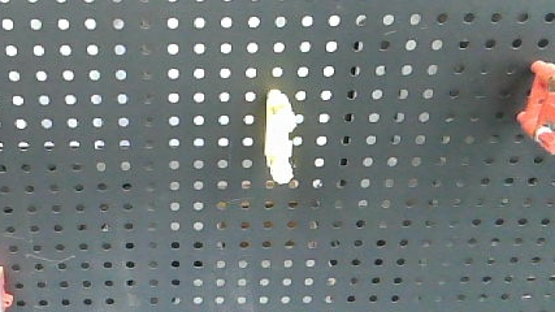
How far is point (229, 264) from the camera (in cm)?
44.9
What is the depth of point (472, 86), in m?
0.397
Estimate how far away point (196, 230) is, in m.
0.437
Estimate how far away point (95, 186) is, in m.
0.420
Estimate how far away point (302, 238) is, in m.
0.439
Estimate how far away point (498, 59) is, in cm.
39.0
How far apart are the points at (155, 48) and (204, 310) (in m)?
0.199
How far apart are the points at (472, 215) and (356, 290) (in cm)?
9.5
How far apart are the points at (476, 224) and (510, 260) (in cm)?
4.1
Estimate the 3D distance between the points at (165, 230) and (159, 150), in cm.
6.1
